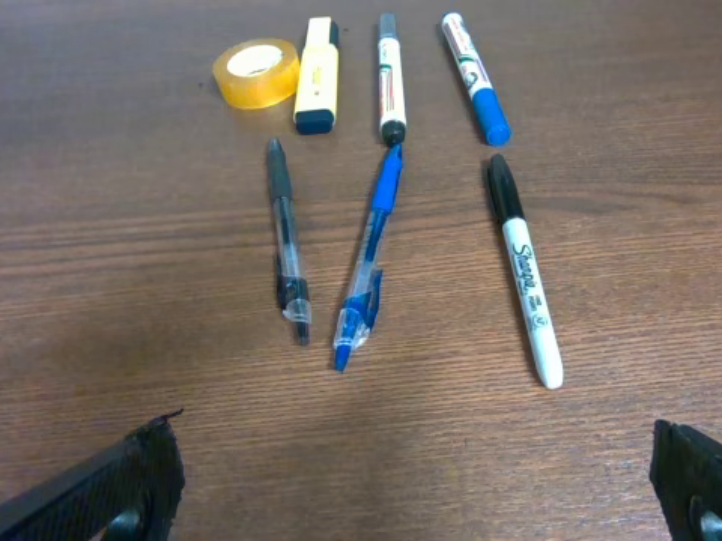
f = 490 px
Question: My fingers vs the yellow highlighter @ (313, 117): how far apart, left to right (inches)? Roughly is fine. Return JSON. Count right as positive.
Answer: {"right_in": -3}

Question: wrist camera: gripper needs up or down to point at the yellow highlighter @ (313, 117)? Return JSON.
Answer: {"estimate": "up"}

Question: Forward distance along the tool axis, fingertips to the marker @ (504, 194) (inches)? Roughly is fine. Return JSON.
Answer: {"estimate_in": 7}

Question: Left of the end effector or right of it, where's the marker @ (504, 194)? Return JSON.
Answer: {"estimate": "right"}

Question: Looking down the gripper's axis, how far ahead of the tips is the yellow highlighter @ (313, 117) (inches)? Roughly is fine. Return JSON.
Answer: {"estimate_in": 9}

